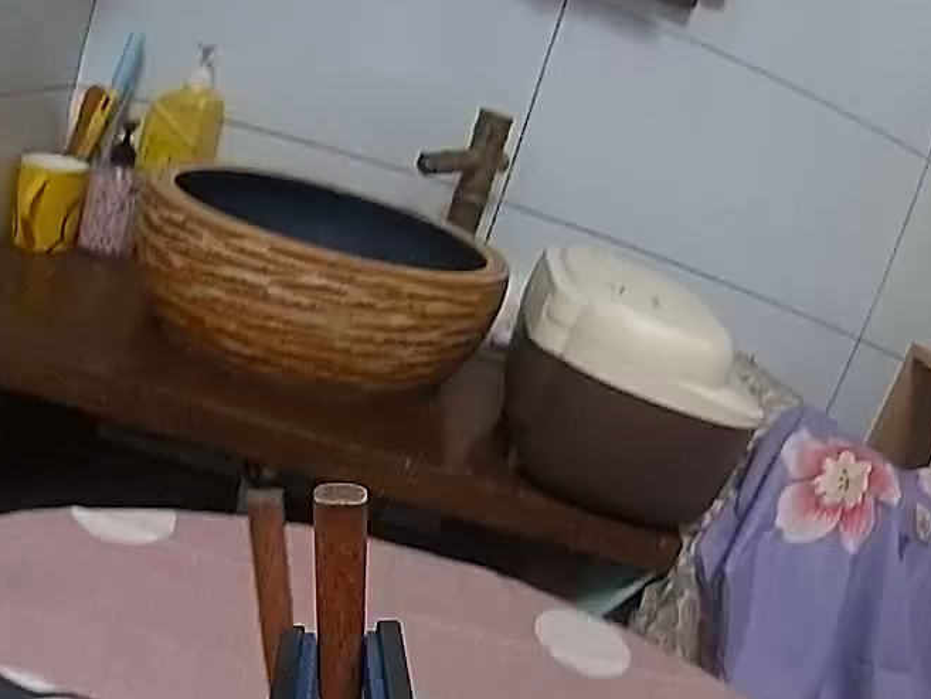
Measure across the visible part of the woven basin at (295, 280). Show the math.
Actual size: about 34.6 cm
Edges: (137, 236), (487, 332)
Size in the image = sqrt((487 - 137)^2 + (332 - 236)^2) = 363 px
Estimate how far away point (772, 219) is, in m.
1.09
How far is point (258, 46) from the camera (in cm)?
104.4
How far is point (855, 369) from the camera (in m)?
1.16
